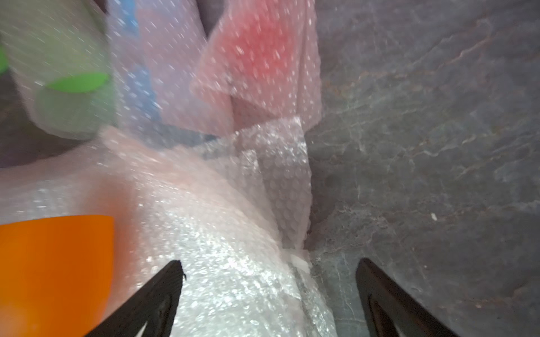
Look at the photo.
Estimate the left/right move needed to align the gripper with the bubble wrap tube @ column 53, row 39.
=> left by 208 millimetres
What forward advance puts the fingertips level with the bubble wrap tube @ column 53, row 39?
=> 150 millimetres
Vertically, in the tool's frame, how far is it from the tool tip's line to the bubble wrap tube @ column 53, row 39?
=> up by 108 millimetres
